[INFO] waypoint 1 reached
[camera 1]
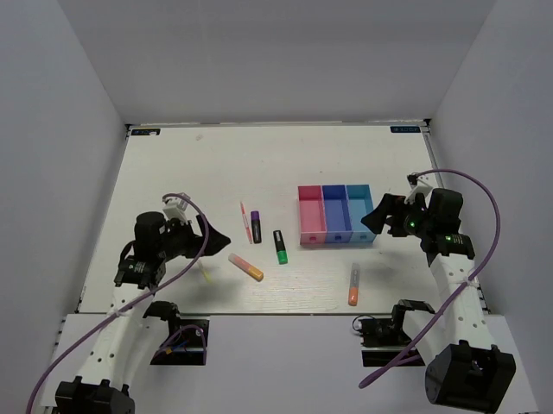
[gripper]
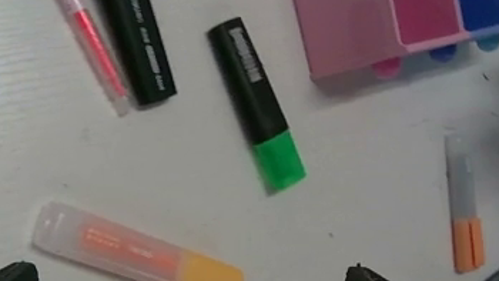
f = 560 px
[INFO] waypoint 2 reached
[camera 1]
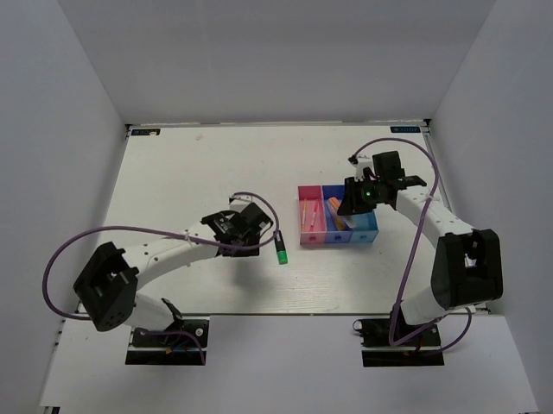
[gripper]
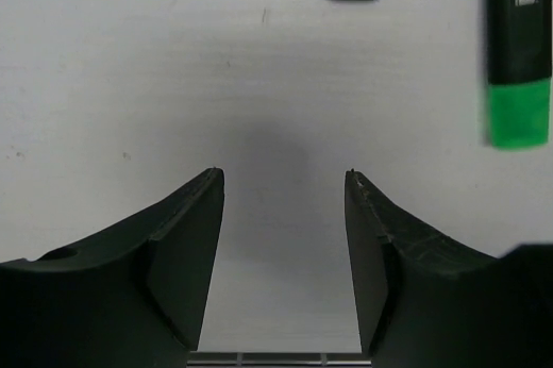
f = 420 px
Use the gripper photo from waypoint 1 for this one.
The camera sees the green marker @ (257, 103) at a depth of 33.0 centimeters.
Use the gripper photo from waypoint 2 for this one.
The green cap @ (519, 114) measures 2.6 centimeters across.
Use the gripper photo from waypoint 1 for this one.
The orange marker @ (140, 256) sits 28.3 centimeters from the camera.
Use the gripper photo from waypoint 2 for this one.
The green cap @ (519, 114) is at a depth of 18.8 centimeters.
